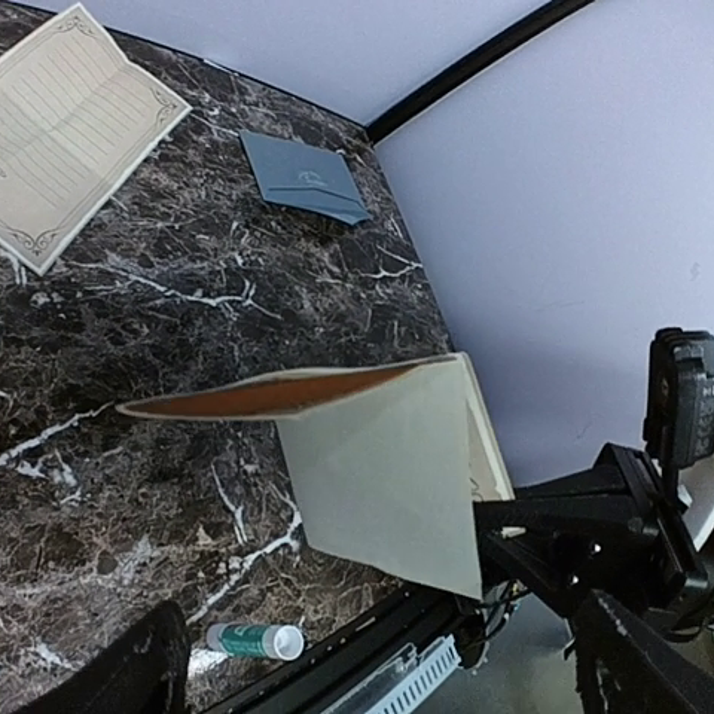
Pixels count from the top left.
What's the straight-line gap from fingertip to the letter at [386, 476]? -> 139 mm away.
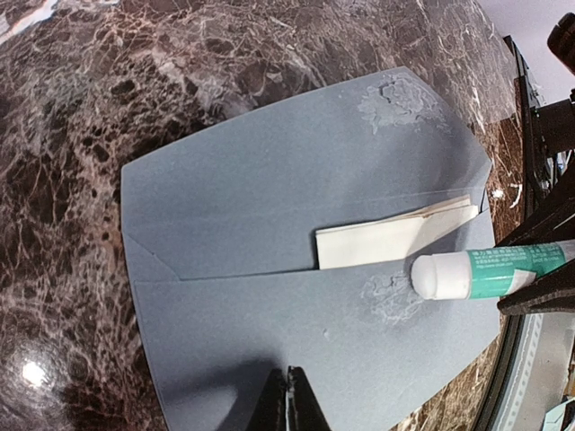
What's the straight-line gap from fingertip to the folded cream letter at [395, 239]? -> 74 mm away.
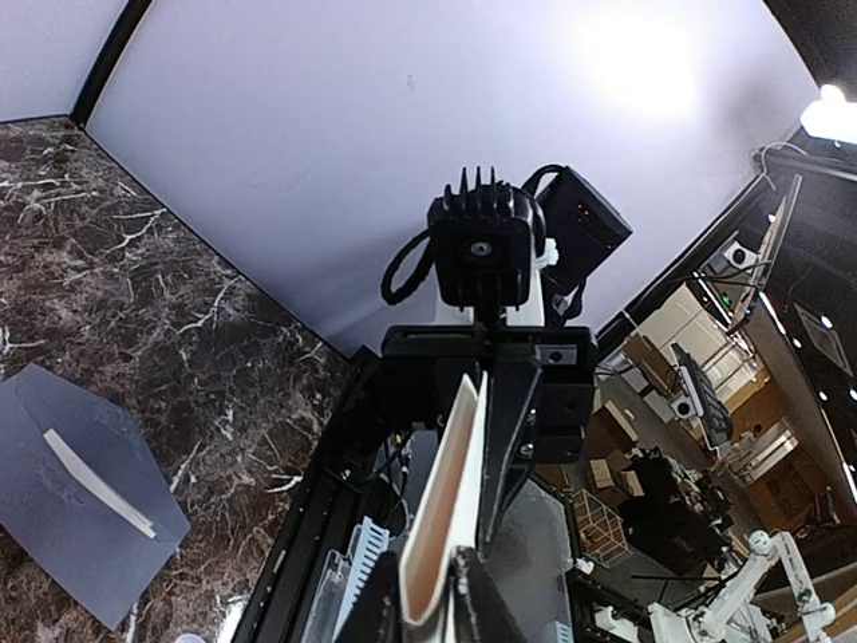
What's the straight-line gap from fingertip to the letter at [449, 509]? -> 14 mm away.
